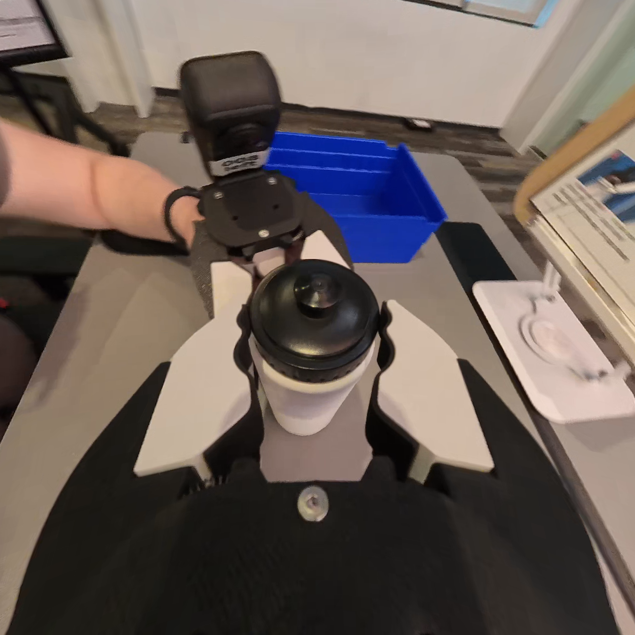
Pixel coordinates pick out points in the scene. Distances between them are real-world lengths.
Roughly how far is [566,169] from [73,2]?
2833 millimetres

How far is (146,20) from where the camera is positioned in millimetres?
1870

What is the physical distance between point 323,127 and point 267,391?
2.774 meters

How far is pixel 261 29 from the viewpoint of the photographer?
1996 millimetres

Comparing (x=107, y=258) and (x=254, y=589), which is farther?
(x=107, y=258)

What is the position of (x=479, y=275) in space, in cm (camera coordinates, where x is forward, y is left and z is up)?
(47.1, -28.6, 7.3)

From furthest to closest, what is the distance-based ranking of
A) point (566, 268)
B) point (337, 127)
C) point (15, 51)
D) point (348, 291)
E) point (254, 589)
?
point (337, 127) > point (15, 51) > point (566, 268) > point (348, 291) > point (254, 589)

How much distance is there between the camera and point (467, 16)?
210.1 cm

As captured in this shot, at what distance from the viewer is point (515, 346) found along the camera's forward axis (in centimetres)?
39.3

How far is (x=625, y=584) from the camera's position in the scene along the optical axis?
0.259m

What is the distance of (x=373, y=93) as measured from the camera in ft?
7.958

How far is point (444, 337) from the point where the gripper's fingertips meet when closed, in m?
0.309

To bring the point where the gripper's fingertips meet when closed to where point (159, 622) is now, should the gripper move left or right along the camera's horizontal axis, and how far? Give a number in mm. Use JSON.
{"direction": "left", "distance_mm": 21}

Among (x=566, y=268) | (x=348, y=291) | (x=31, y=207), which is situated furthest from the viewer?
(x=31, y=207)

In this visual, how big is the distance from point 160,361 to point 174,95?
2.914 meters

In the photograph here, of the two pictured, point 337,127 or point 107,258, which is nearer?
point 107,258

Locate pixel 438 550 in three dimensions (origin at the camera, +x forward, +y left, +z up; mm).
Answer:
(44, -20, -39)

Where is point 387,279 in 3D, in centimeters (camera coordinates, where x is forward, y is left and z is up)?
(43.6, -11.5, 6.1)

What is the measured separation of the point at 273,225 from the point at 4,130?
1.097ft

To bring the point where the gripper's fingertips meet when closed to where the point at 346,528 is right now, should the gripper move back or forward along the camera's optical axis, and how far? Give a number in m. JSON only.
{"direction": "back", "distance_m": 0.098}

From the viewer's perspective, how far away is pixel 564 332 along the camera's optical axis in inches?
16.42

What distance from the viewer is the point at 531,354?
1.278 feet

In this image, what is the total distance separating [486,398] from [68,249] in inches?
26.96

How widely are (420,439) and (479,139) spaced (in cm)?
362.8

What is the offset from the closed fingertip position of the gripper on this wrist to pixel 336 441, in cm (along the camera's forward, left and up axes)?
(14.8, -2.3, -14.3)

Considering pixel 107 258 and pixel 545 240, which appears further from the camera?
pixel 107 258

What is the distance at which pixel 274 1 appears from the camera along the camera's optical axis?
74.42 inches
